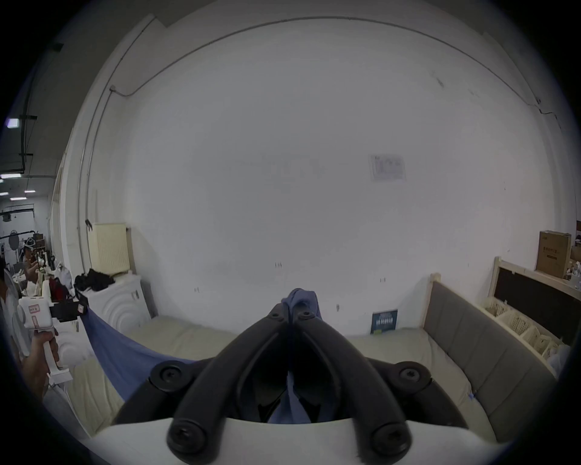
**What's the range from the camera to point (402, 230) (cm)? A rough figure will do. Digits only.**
85

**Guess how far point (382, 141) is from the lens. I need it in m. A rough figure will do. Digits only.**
0.81

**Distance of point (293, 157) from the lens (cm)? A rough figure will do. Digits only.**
91

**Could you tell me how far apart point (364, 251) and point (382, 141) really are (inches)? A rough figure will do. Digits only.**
25

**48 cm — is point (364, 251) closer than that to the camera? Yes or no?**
No

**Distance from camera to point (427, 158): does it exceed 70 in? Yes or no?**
No

